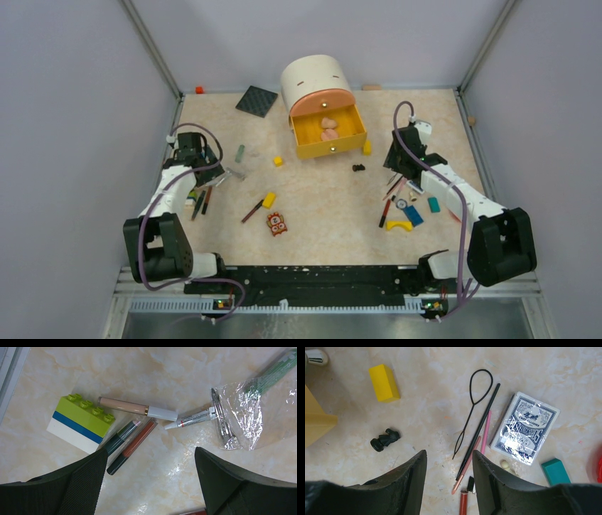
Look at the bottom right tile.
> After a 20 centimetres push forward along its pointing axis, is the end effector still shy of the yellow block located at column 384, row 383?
No.
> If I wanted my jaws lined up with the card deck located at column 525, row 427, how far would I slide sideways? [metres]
right: 0.105
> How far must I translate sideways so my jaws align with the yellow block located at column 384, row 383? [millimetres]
left: 96
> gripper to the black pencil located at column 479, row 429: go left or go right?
right
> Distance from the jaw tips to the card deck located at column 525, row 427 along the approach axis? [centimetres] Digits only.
6.2
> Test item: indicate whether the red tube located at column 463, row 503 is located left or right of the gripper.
right
